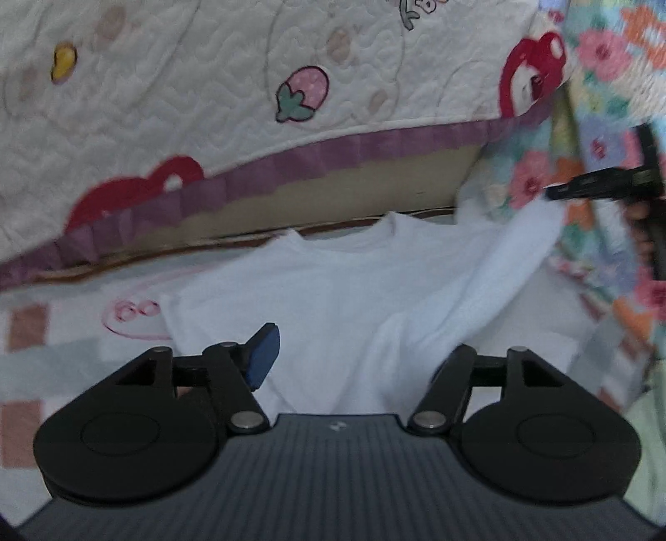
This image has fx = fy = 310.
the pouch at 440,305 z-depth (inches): Pouch not found.
